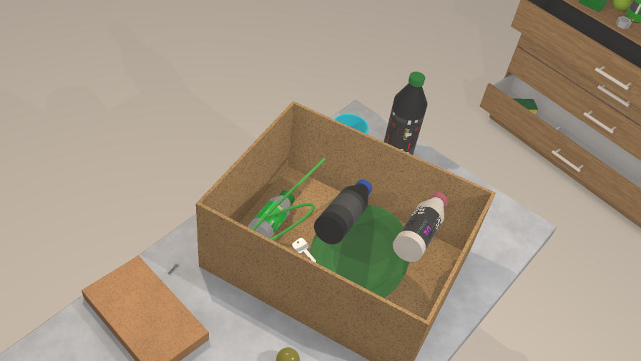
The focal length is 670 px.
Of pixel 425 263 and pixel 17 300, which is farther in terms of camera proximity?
pixel 17 300

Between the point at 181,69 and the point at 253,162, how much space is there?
166.7 centimetres

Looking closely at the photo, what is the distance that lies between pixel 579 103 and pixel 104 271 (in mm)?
1693

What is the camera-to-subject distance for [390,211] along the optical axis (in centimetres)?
128.7

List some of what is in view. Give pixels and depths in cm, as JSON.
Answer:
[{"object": "bottle", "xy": [343, 213], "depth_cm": 106.2}]

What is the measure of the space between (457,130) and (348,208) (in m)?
1.674

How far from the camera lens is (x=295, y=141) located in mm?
1298

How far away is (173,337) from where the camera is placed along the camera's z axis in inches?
41.35

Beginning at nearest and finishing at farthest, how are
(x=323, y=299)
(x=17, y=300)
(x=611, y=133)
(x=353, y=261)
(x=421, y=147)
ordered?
(x=323, y=299), (x=353, y=261), (x=421, y=147), (x=17, y=300), (x=611, y=133)

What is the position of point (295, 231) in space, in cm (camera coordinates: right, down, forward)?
(-4.7, 9.5, 124.5)

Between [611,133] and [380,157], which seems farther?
[611,133]

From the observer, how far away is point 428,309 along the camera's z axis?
3.806 ft

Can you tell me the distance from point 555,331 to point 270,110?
1.303 m

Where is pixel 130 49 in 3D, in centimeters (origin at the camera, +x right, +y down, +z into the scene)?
(-78.9, -54.2, 278.2)

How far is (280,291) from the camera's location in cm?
108.9

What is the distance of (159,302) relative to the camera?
3.572ft

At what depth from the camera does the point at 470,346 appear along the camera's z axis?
2005 mm

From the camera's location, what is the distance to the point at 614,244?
2.336 m
